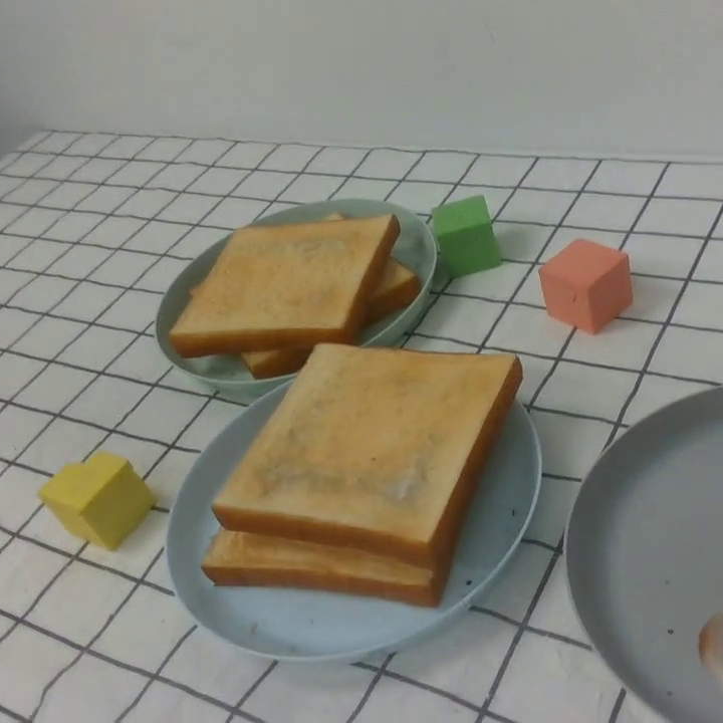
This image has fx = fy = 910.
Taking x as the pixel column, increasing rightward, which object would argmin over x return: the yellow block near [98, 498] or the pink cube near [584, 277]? the yellow block
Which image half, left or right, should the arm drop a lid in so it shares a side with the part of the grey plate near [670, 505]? right
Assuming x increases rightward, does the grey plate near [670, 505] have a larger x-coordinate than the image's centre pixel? yes
